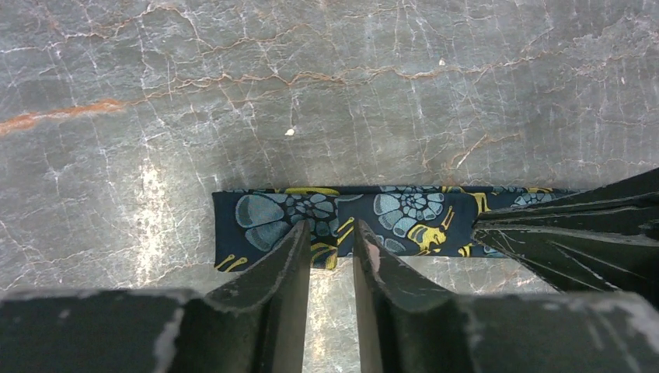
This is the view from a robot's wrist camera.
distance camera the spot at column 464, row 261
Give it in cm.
21.9 cm

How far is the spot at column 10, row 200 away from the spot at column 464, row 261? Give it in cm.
24.1 cm

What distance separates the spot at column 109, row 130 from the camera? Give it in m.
0.154 m

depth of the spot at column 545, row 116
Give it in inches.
9.3 in

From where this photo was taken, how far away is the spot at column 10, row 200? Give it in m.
0.143 m

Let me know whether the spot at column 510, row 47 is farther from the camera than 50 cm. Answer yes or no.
no

